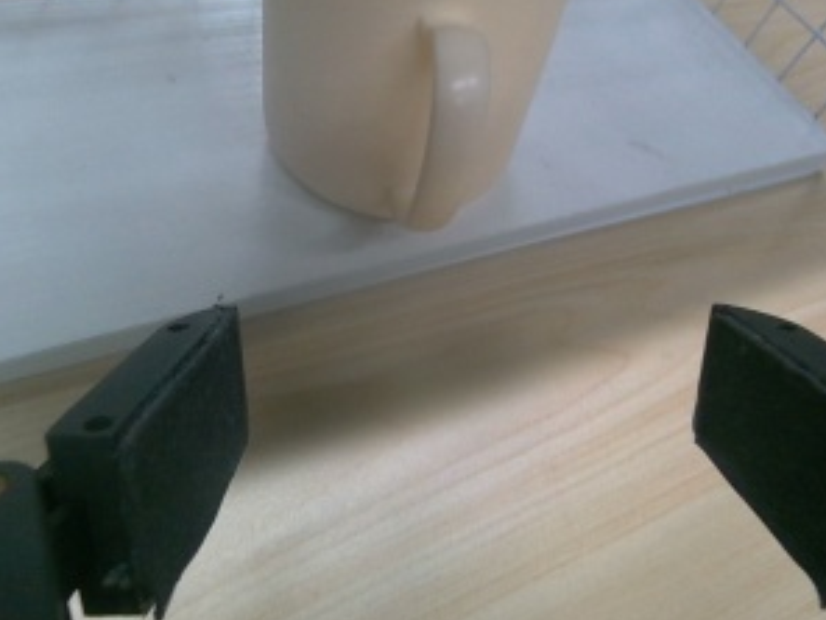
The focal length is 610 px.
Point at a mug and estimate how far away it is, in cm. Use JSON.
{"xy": [411, 85], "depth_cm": 14.6}
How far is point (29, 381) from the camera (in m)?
0.164
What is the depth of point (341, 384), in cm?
18.0
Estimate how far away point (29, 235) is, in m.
0.171
